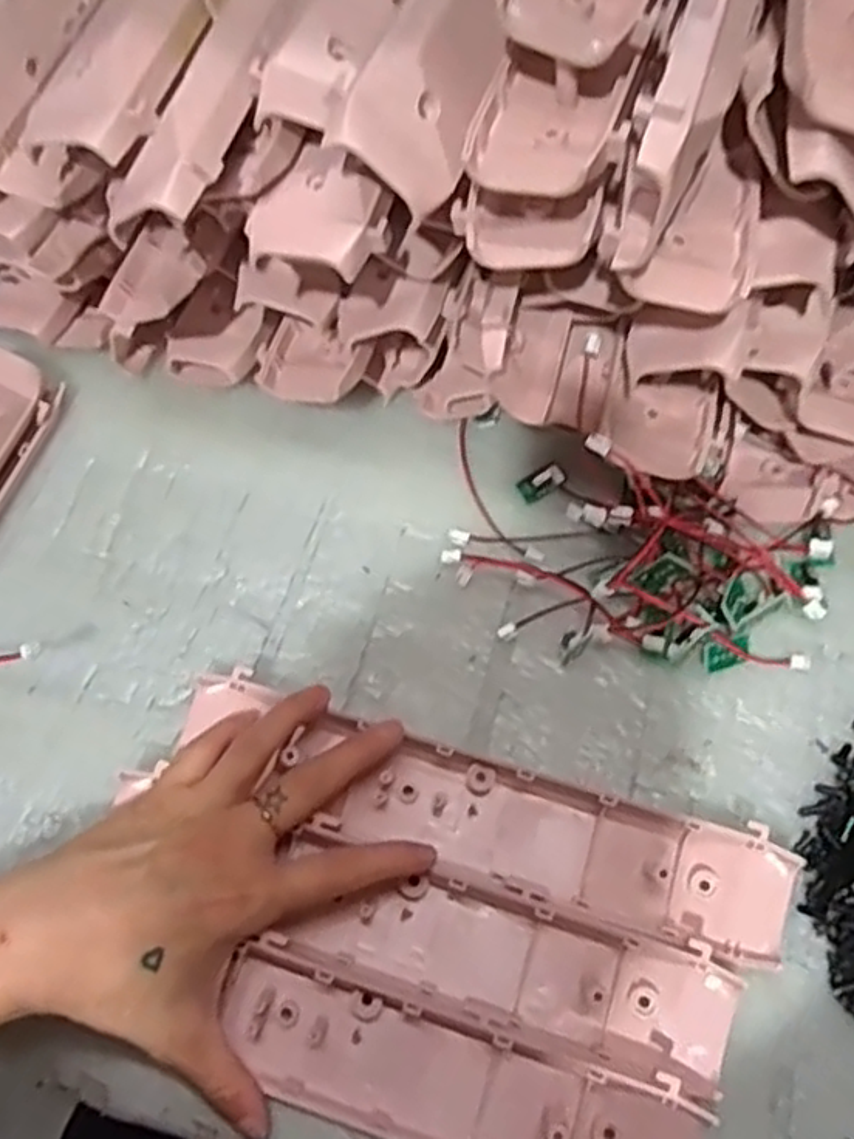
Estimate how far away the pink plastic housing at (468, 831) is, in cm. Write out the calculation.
Edge pixels: (182, 727), (788, 912)
Physical size ≈ 28.2 cm
Apparent size = √((788 − 182)² + (912 − 727)²) = 634 px
Focal length ≈ 900 px
Distance = focal length × physical size ÷ apparent size = 900 × 28.2 ÷ 634 = 40.0 cm
